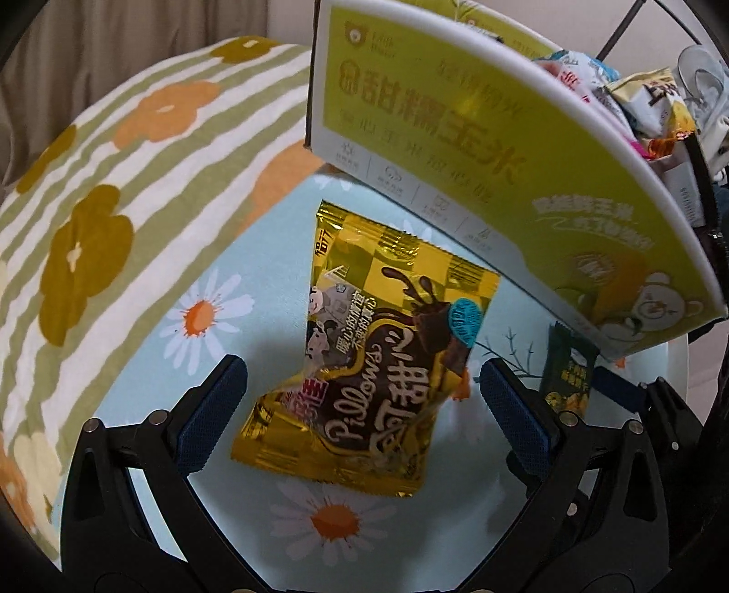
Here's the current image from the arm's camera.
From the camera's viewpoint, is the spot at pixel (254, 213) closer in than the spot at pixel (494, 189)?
no
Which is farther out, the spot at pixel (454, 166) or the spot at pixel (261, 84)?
the spot at pixel (261, 84)
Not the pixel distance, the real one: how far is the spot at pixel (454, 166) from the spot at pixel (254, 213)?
about 12.2 inches
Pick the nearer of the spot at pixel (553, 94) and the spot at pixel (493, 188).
the spot at pixel (553, 94)
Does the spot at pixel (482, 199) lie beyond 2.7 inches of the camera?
yes
